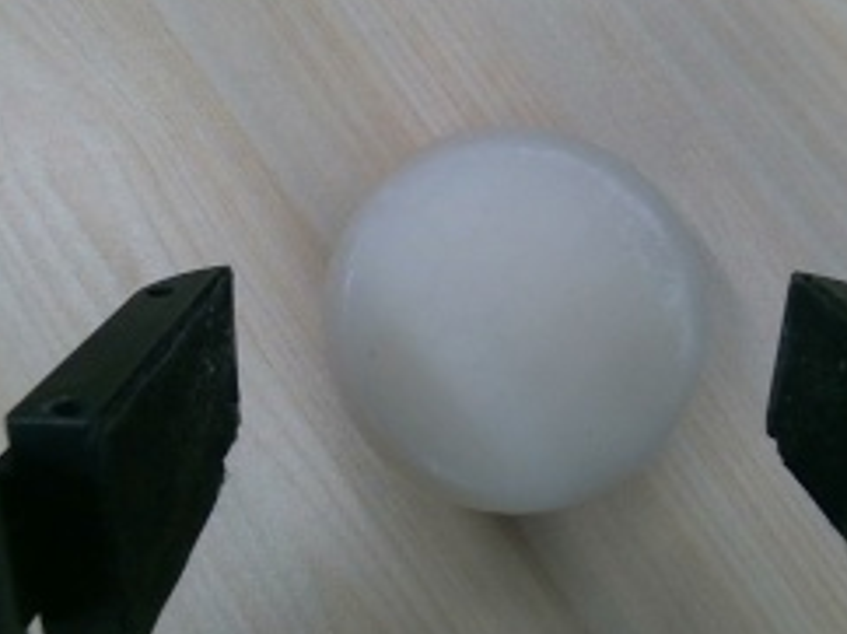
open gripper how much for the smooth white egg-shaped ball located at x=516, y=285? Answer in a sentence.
The estimated width of the smooth white egg-shaped ball located at x=516, y=285 is 6.1 centimetres.

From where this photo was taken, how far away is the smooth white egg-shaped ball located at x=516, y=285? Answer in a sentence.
The smooth white egg-shaped ball located at x=516, y=285 sits 12.3 centimetres from the camera.

